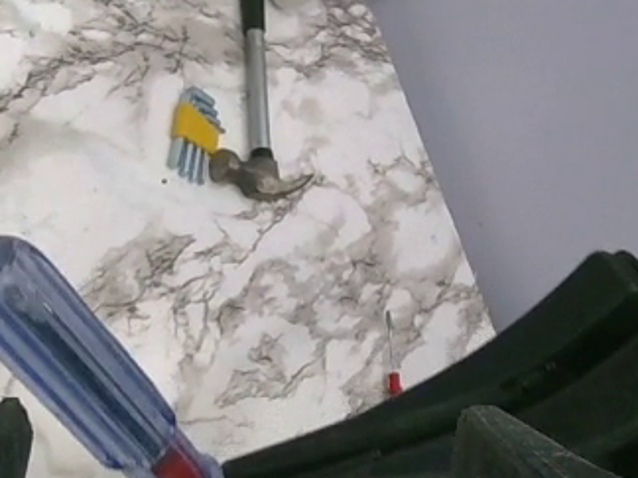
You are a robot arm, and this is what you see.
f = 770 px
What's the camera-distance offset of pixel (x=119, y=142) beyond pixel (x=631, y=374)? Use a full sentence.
Seen from the camera, pixel (x=119, y=142) lies further off than pixel (x=631, y=374) by about 10.5 inches.
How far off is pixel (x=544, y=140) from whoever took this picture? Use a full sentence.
The camera is separated from pixel (x=544, y=140) by 25.9 inches.
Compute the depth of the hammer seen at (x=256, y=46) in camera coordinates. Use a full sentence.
The photo places the hammer seen at (x=256, y=46) at a depth of 21.1 inches.
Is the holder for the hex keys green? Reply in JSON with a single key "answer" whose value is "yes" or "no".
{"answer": "no"}
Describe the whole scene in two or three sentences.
Several hand tools lie on a white surface with a grey-brown marble pattern, including a claw hammer, a set of hex keys in a yellow holder and a small red-handled screwdriver. In the foreground, a tool with a translucent blue handle and a red part is close to the camera, beside a black gripper finger. A plain greyish-purple area fills the upper right.
